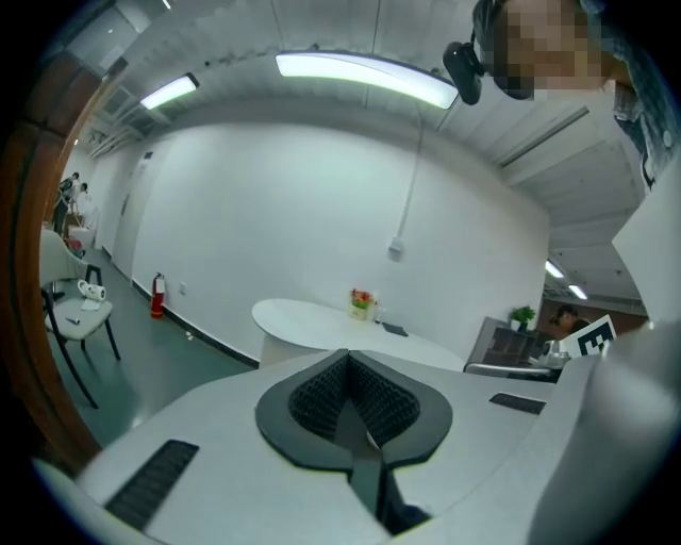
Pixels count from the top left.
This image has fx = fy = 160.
What's the z-distance of the point at (237,264) from the camera? Use a full sentence.
The range from the camera to the point at (237,264) is 113.8 centimeters.

Q: distance between the point at (241,162) and the point at (443,220)? Use a full sentence.
The straight-line distance between the point at (241,162) and the point at (443,220) is 177.3 centimeters.

What distance is the point at (241,162) from the camera at? Use a full sentence.
Seen from the camera, the point at (241,162) lies at a depth of 112.4 centimeters.

